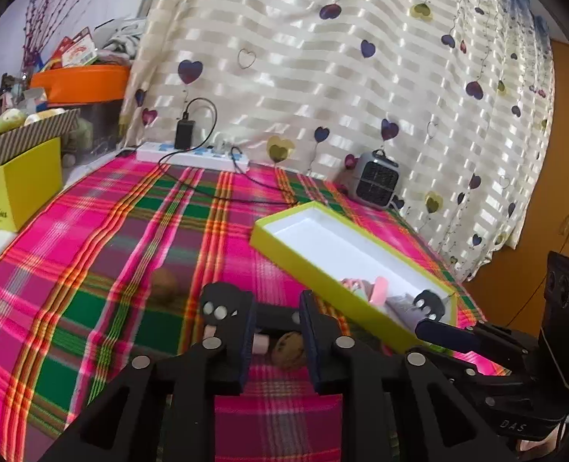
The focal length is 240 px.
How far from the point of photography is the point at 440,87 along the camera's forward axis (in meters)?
0.46

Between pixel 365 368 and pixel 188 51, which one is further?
pixel 188 51

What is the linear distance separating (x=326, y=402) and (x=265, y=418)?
0.171 feet

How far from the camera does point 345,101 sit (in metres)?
0.52

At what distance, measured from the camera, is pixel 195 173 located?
0.45 metres

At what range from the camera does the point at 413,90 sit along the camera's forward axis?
0.49 m

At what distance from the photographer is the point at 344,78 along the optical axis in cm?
48.2

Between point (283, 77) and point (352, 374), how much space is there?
0.59 m

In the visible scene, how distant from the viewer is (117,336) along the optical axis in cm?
13.9

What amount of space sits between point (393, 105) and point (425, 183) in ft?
0.90

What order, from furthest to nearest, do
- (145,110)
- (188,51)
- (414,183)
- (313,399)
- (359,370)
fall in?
(414,183)
(145,110)
(188,51)
(313,399)
(359,370)

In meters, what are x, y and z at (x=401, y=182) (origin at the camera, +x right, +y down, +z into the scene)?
(0.363, -0.152, 0.654)

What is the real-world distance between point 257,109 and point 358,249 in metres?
0.40

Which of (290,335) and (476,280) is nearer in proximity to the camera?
(290,335)

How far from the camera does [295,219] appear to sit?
1.199 feet

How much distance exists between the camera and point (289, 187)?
522 mm

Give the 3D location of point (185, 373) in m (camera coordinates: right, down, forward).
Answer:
(-0.030, 0.044, 0.058)

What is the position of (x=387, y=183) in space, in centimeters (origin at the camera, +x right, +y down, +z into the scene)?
(25.5, -12.0, 53.8)

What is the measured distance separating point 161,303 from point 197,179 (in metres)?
0.29

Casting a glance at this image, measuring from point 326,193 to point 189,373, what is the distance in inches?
21.17

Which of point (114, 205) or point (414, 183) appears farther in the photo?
point (414, 183)

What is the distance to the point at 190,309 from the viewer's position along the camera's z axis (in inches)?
7.45

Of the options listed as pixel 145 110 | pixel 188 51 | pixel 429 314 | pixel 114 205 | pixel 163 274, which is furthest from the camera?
pixel 145 110
